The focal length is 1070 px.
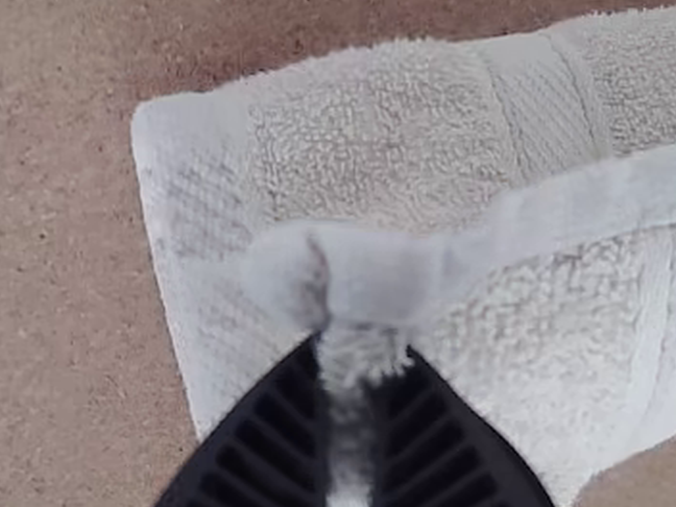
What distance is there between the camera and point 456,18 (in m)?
0.237

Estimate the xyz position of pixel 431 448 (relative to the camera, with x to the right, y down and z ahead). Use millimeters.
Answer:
(10, 21, 113)

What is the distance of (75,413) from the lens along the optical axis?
22.6cm

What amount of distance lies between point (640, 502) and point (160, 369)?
11.7 cm

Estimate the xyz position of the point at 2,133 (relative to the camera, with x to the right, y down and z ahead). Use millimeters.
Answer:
(-75, -27, 226)

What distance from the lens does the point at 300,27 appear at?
23.3cm

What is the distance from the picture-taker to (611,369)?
144 millimetres

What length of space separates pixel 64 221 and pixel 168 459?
5.7 centimetres

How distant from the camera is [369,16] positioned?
0.235 metres

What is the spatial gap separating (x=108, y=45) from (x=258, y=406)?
0.447 feet

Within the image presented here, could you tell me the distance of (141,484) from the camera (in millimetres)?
227

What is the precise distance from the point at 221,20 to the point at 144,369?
79 millimetres

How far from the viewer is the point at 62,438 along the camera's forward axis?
0.739 ft

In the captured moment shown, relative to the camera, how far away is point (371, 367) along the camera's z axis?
12.6 centimetres

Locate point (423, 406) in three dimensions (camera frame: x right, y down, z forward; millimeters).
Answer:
(9, 17, 117)

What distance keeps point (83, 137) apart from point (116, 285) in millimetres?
33

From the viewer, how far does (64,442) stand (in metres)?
0.225

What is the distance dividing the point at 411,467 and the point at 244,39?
142 mm
